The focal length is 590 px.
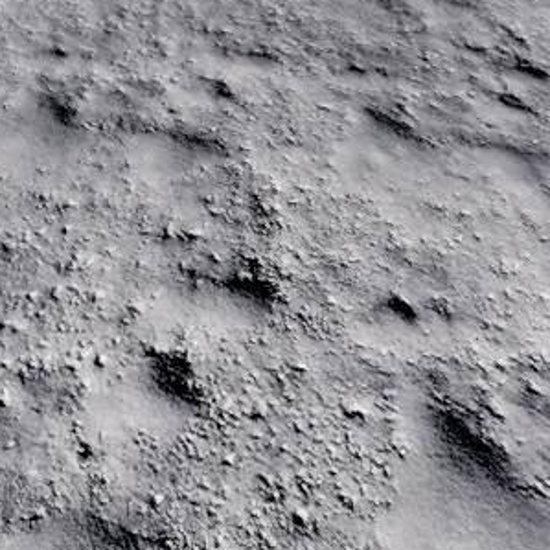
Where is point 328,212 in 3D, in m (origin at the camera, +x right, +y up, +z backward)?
(0.58, 0.68, -6.22)

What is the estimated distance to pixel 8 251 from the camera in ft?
19.0

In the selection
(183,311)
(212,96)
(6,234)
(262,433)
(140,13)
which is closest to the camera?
(262,433)

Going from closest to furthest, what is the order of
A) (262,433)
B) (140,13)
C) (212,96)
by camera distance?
(262,433) < (212,96) < (140,13)

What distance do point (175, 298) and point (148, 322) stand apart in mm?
314

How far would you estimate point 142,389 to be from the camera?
16.2 ft

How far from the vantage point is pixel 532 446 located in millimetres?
4664

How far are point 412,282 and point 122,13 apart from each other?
6.21 metres

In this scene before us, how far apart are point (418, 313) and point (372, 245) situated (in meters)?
0.88

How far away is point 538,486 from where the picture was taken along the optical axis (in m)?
4.47

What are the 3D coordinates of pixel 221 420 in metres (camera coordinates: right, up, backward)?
(-0.36, -1.02, -4.79)

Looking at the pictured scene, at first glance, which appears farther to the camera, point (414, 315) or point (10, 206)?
point (10, 206)

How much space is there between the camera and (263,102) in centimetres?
744

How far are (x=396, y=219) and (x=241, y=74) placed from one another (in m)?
3.24

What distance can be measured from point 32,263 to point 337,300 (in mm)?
2772

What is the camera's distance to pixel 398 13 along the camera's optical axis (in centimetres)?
913

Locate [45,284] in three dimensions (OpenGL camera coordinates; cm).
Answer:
(-198, -2, -556)

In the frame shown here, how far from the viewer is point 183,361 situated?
5.10 meters

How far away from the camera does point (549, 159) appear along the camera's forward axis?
6.94 m

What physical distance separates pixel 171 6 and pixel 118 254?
505 centimetres

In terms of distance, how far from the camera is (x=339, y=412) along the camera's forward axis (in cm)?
483

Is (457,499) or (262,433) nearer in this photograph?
(457,499)
